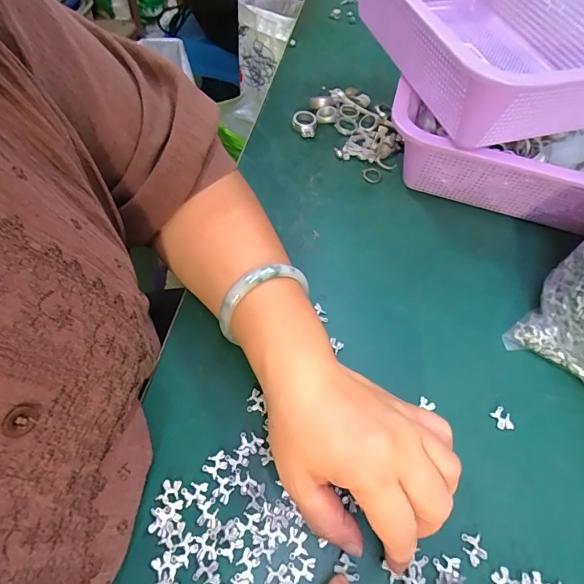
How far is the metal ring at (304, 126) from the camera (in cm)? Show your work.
Edge pixels: (304, 110), (304, 138)
Physical span ~ 3.1 cm
Span in the image = 138 - 110 = 28 px
Focal length ~ 390 px
Distance from the camera = focal length * physical span / span in the image = 390 * 3.1 / 28 = 43.2 cm
